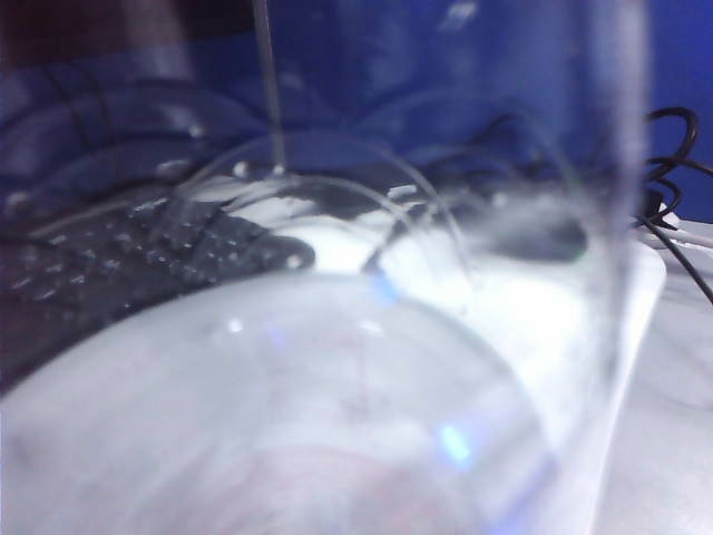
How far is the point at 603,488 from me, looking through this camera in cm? about 18.7 centimeters
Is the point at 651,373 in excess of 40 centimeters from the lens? no
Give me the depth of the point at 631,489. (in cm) about 18.7 centimeters
